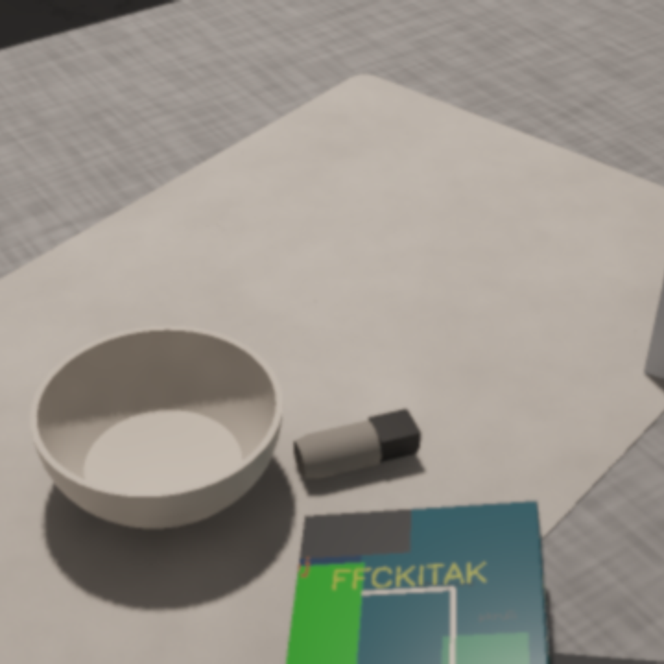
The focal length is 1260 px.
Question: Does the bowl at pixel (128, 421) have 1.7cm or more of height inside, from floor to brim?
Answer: Yep.

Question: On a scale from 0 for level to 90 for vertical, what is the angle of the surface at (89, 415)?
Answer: Around 52°.

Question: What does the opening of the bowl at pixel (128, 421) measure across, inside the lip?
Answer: Around 8.8cm.

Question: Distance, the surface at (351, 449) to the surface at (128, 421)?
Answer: Around 9.2cm.

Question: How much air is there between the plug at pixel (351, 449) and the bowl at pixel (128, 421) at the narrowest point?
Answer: Around 1.0cm.

